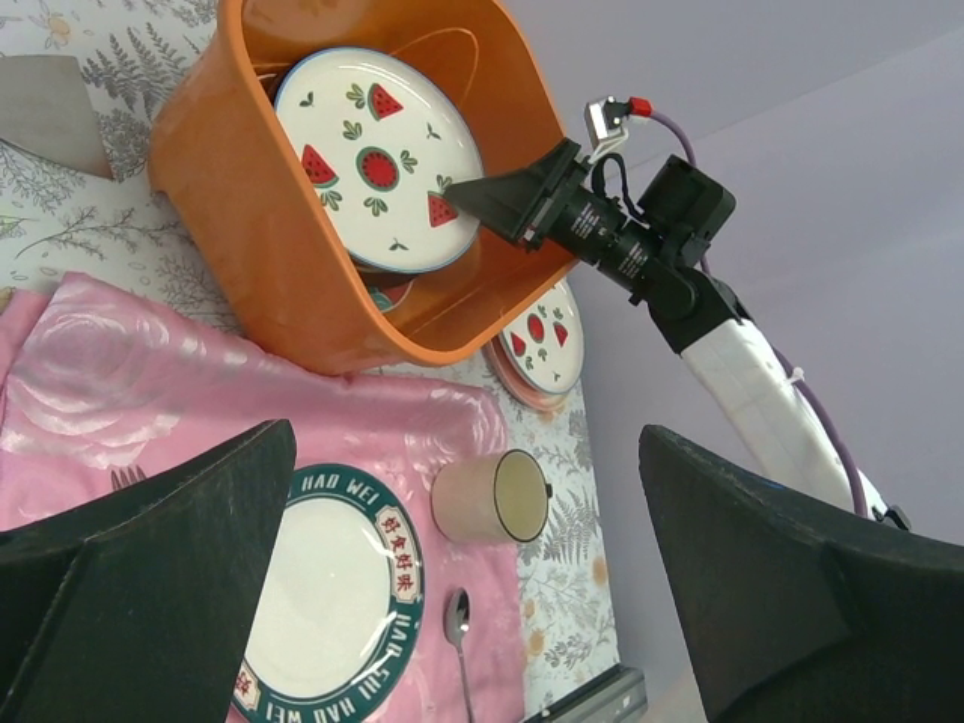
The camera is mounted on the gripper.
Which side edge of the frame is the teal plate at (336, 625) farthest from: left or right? Right.
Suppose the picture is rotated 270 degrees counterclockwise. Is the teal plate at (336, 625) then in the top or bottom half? Top.
